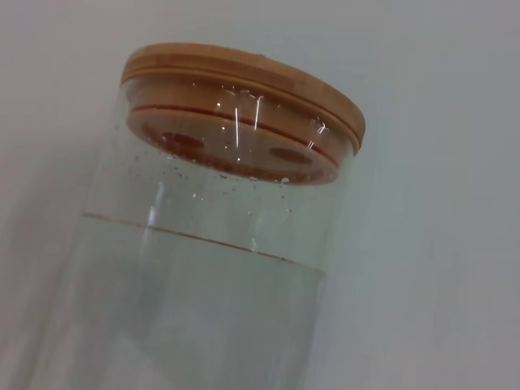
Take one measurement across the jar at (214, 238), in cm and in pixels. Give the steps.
True size ≈ 18.6 cm
Opposite edges: (85, 207), (322, 265)
Apparent size = √((322 - 85)² + (265 - 207)²) = 244 px
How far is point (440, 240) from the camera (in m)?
0.415
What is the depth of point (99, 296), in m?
0.334
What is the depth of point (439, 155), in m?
0.419
